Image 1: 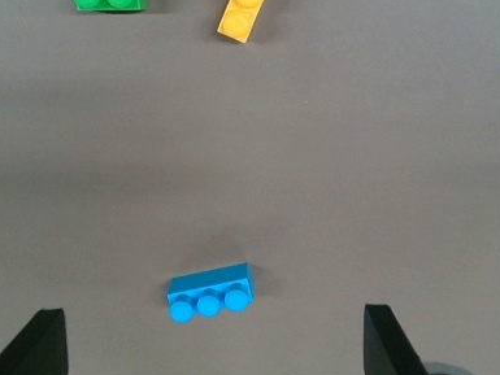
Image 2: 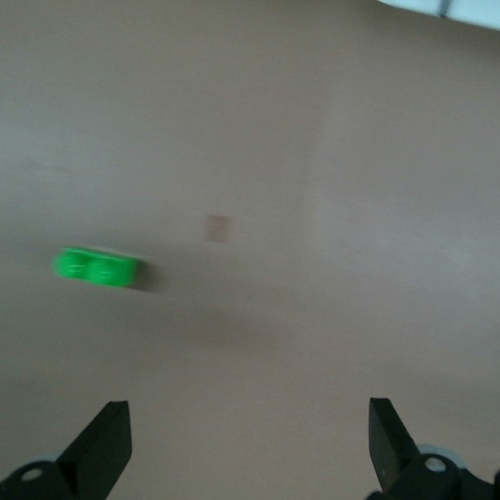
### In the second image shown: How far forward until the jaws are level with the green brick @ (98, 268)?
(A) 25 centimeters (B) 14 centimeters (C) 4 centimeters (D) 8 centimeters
A

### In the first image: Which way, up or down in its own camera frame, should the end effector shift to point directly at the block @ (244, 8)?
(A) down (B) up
B

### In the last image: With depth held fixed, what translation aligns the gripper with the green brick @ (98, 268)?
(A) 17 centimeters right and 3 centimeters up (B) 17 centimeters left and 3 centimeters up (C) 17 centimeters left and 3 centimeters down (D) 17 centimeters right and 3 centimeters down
B

